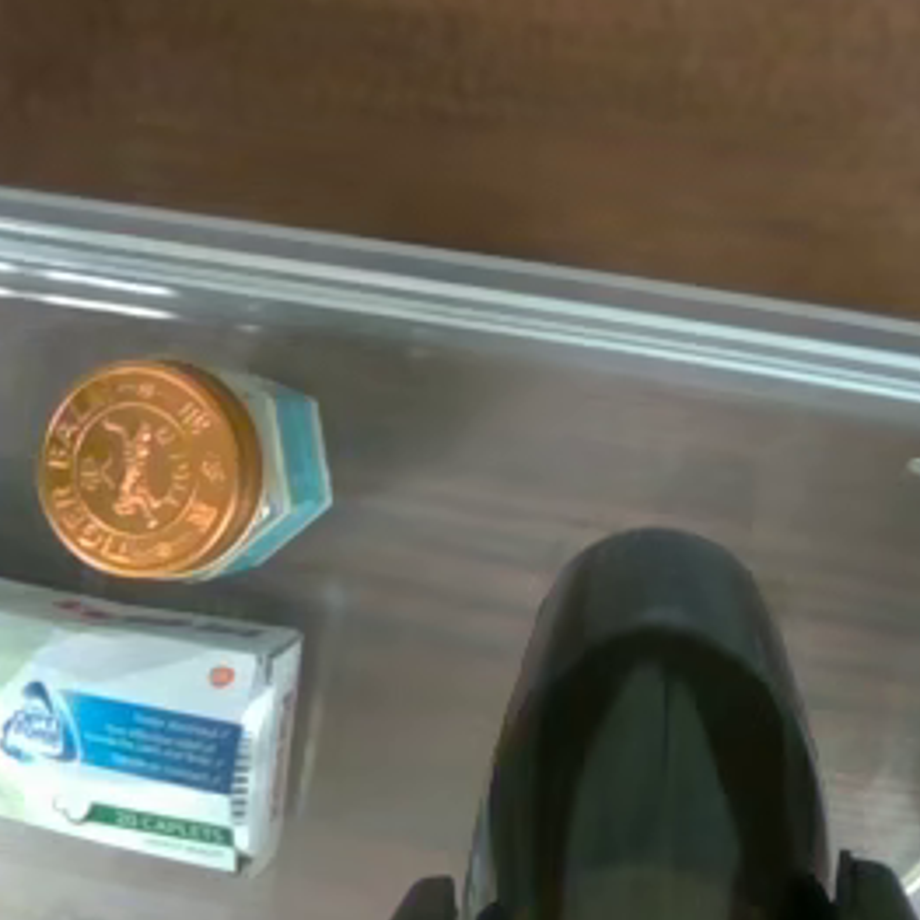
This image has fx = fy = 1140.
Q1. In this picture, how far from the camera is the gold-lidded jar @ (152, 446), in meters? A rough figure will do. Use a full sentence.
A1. The distance from the camera to the gold-lidded jar @ (152, 446) is 0.20 m.

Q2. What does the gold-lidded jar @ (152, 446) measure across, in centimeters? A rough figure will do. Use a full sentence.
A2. For the gold-lidded jar @ (152, 446), the width is 4 cm.

